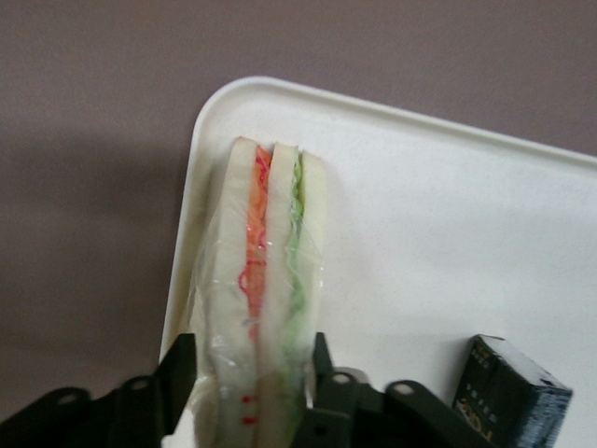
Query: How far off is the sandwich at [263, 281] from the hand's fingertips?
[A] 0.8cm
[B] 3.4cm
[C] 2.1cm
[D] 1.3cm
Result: [B] 3.4cm
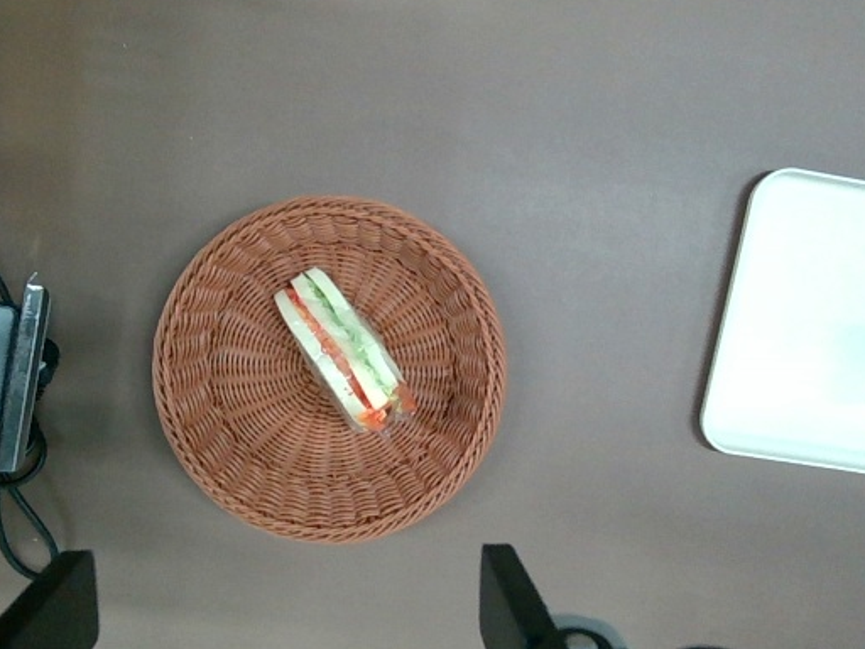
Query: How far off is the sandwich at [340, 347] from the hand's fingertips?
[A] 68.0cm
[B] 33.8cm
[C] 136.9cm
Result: [B] 33.8cm
